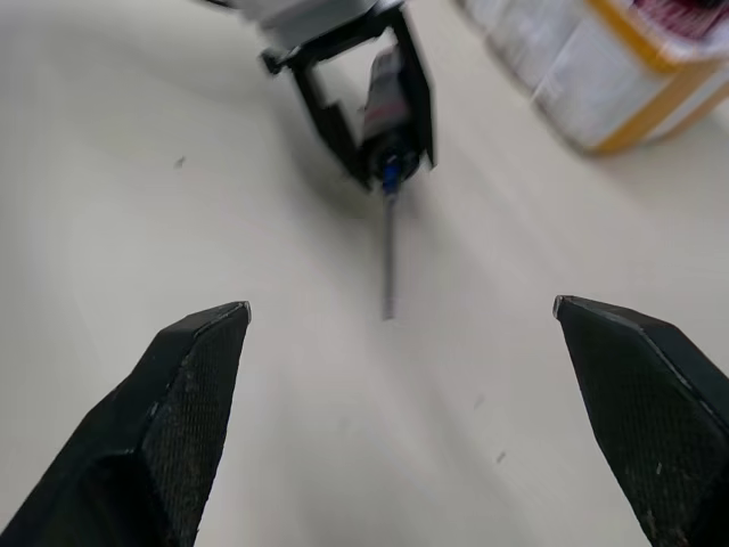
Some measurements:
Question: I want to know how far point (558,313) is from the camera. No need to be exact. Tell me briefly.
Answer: It's 10 cm away.

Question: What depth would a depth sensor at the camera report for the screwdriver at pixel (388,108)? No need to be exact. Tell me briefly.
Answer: I'd estimate 23 cm.

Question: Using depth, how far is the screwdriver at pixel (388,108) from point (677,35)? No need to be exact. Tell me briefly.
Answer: Around 22 cm, point to point.

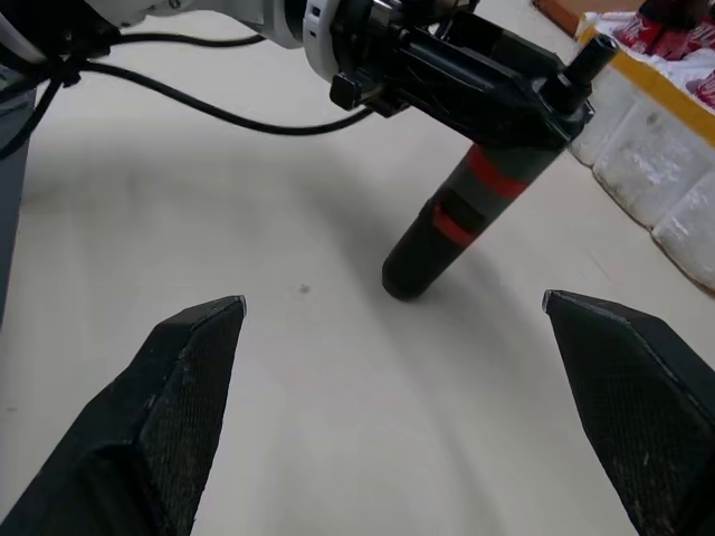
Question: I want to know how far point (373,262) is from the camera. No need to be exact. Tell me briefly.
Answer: It's 29 cm away.

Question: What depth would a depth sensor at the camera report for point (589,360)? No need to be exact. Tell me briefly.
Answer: I'd estimate 8 cm.

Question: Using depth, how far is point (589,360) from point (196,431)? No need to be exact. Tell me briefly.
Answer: Around 7 cm, point to point.

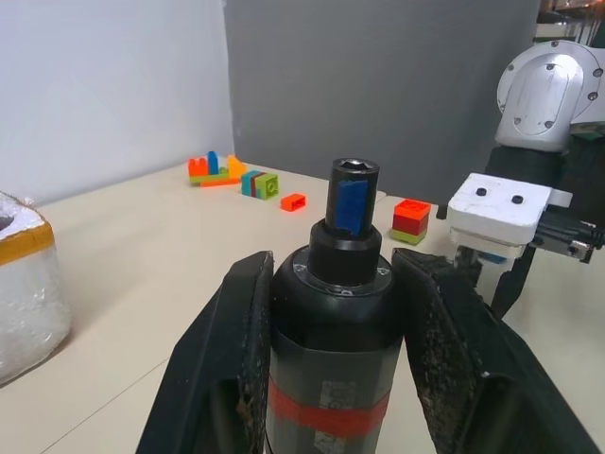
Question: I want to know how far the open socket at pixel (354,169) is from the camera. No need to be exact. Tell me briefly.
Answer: It's 8 cm away.

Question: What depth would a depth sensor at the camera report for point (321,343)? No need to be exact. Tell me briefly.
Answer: I'd estimate 8 cm.

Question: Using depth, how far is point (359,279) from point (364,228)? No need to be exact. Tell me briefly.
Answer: Around 1 cm, point to point.

